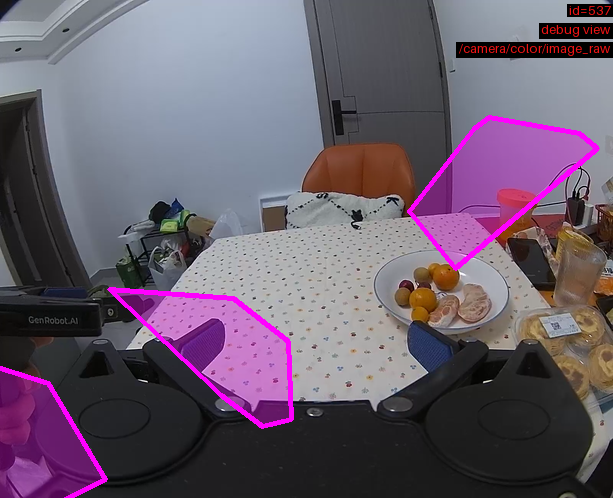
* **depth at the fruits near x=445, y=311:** 35.8 cm.
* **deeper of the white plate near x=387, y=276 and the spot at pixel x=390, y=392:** The white plate near x=387, y=276.
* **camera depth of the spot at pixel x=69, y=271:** 211.0 cm.
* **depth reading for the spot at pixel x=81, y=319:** 12.3 cm.
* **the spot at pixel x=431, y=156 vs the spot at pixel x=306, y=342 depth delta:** 141.8 cm.
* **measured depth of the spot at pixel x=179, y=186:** 197.3 cm.
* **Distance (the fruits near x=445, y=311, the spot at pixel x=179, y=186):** 210.8 cm.
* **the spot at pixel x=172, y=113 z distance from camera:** 173.1 cm.
